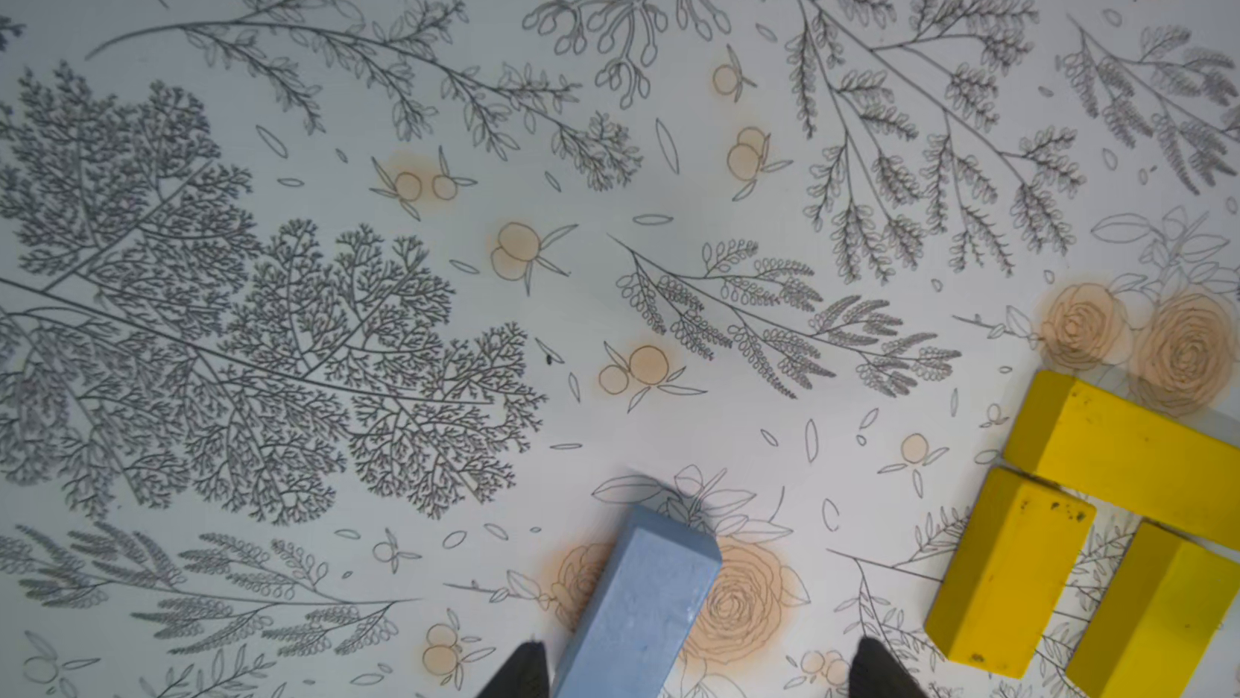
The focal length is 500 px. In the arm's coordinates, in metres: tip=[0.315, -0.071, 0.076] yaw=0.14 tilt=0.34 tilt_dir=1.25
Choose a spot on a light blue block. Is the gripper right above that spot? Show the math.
Light blue block: pixel (638, 620)
Where the gripper would land: (663, 540)
Error right in the image ≈ -0.007 m
Error up in the image ≈ -0.022 m
Image right, in the arm's axes = (cos(yaw), sin(yaw)) = (cos(0.14), sin(0.14)) = (0.990, 0.140)
Image up, in the arm's axes = (-sin(yaw), cos(yaw)) = (-0.140, 0.990)
Move = error right × image right + error up × image up = -0.007 × (0.990, 0.140) + (-0.022) × (-0.140, 0.990) = (-0.004, -0.023) m
Goal = tip + move = (0.315, -0.071) + (-0.004, -0.023) = (0.311, -0.094) m
Length of the move = √((-0.004)² + (-0.023)²) = 0.023 m
Lined up (within 0.02 m)? 0.023 ≥ 0.02, so no
